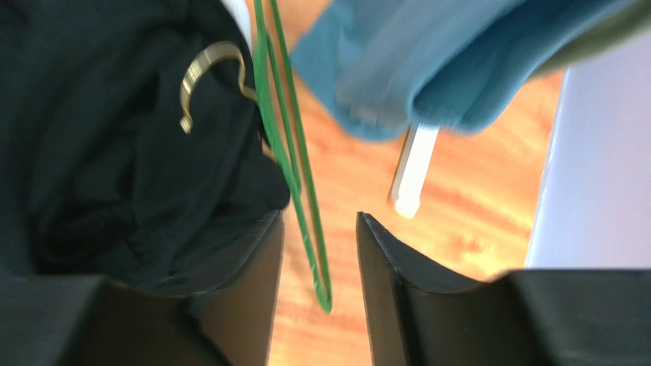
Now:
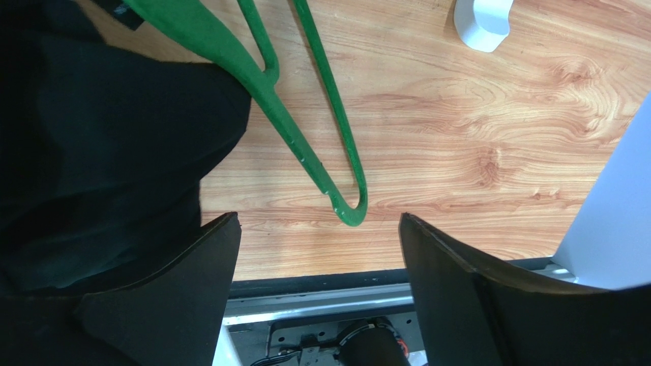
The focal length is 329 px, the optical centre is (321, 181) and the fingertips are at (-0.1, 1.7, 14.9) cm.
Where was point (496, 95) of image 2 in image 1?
[422, 247]
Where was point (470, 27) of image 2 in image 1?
[397, 201]
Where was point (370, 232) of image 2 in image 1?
[334, 339]
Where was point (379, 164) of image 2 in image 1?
[343, 281]
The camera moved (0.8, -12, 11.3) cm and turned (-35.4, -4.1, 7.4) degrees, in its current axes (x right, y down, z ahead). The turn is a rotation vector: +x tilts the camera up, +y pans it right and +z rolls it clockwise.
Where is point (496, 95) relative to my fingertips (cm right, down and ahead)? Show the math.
Same point in image 1: (422, 247)
Lens distortion: small
Corrected for the turn = (422, 247) rotated by (35.4, 4.1, -7.4) degrees = (453, 16)
Parallax in y = 16 - 95 = -79 px
Pixels from centre = 16 - 181 = -165 px
Depth = (focal length × move down - pixels from centre × move ahead) / parallax = (329 × (-12) - (-165) × 11.3) / (-79) = (-3948 - (-1864.5)) / (-79) = -2083.5 / (-79) = 26.4 cm
Right of the camera ≈ 14.2 cm
Down from the camera ≈ -7.0 cm
Offset = (right, down, depth) - fingertips = (14.2, -7.0, 26.4) - (-0.1, 1.7, 14.9) = (14.3, -8.7, 11.5) cm
If I closed now, would that point be between the fingertips? no
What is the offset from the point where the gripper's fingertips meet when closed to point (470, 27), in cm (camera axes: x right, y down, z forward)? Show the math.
Same point in image 1: (397, 201)
Lens distortion: small
Corrected for the turn = (397, 201) rotated by (35.4, 4.1, -7.4) degrees = (427, -41)
Parallax in y = -41 - 27 = -68 px
Pixels from centre = -41 - 181 = -222 px
Depth = (focal length × move down - pixels from centre × move ahead) / parallax = (329 × (-12) - (-222) × 11.3) / (-68) = (-3948 - (-2508.6)) / (-68) = -1439.4 / (-68) = 21.2 cm
Right of the camera ≈ 9.7 cm
Down from the camera ≈ -10.1 cm
Offset = (right, down, depth) - fingertips = (9.7, -10.1, 21.2) - (-0.1, 1.7, 14.9) = (9.8, -11.8, 6.3) cm
If I closed now, would that point be between the fingertips? no
